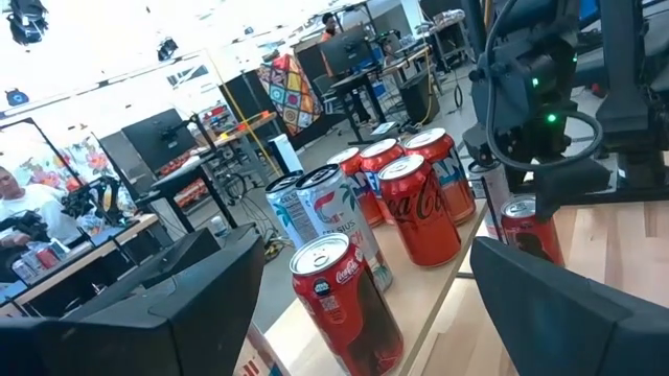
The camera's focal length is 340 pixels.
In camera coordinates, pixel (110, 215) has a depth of 273.2 cm.
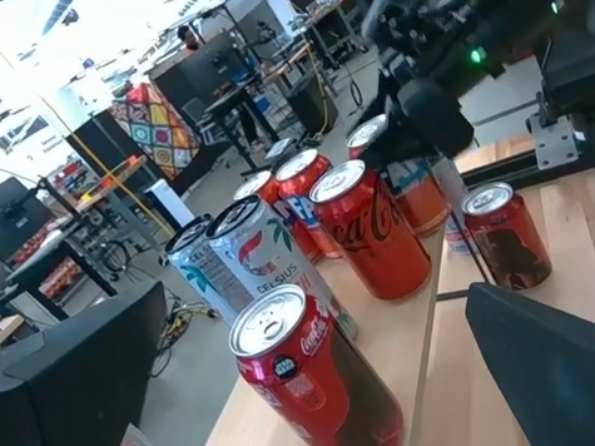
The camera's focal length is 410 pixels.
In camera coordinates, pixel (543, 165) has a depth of 61.6 cm.
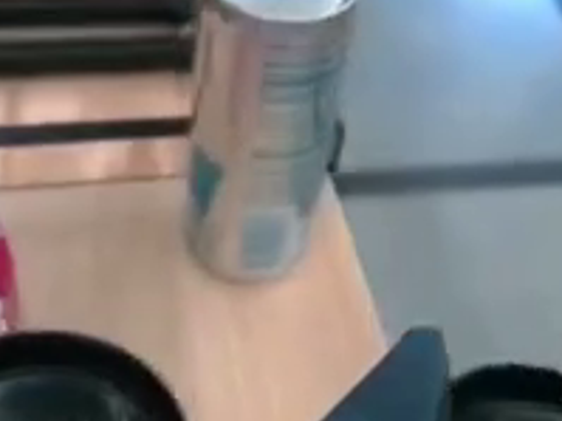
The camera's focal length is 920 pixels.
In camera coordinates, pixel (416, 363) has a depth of 9.3 cm.
